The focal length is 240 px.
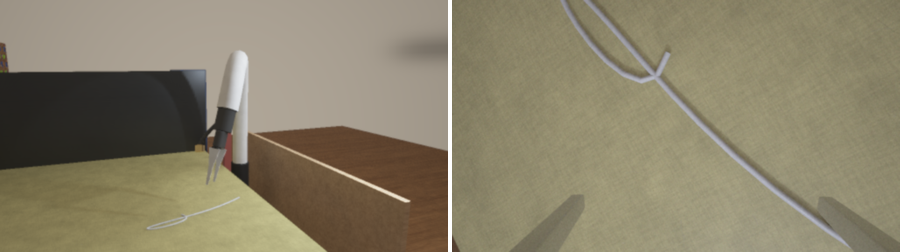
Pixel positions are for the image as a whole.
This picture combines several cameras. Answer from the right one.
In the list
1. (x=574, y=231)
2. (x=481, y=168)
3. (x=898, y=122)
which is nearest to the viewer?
(x=898, y=122)

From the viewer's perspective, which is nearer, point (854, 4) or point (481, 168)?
point (854, 4)

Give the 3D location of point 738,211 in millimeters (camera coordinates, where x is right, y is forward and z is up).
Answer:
(52, 198, -72)

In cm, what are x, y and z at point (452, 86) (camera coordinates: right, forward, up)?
(-25.9, 27.5, 4.6)

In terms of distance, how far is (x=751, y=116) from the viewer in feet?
0.63

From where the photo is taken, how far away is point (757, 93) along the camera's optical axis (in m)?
0.19

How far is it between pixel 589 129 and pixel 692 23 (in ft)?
0.45

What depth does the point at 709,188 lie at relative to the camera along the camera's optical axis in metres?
0.20

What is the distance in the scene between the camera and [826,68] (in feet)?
0.57

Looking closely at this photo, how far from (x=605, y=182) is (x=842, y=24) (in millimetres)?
236

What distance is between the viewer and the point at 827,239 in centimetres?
18.1

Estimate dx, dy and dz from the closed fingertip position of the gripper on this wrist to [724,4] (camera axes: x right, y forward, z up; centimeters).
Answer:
(2.8, 9.0, 13.2)

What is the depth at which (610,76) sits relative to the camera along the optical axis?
0.727 feet

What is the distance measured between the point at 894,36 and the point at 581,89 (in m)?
0.25

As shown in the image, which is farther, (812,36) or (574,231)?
(574,231)

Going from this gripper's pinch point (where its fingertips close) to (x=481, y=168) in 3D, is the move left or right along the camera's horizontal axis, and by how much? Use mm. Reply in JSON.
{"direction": "left", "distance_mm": 234}

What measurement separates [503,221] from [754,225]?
10.64 inches

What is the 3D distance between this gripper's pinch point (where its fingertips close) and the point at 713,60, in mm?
130

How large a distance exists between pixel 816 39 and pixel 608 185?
21.6cm

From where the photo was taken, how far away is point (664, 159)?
0.21 m

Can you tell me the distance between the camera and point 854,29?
16.9 centimetres

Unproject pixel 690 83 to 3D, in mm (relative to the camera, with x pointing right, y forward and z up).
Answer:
(12, 202, 36)

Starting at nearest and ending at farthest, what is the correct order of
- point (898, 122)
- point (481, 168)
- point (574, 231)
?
1. point (898, 122)
2. point (574, 231)
3. point (481, 168)

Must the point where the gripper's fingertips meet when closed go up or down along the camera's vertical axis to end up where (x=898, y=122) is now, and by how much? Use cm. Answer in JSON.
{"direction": "up", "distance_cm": 3.5}

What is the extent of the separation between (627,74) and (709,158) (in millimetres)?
103

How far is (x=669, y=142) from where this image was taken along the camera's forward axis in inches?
8.27
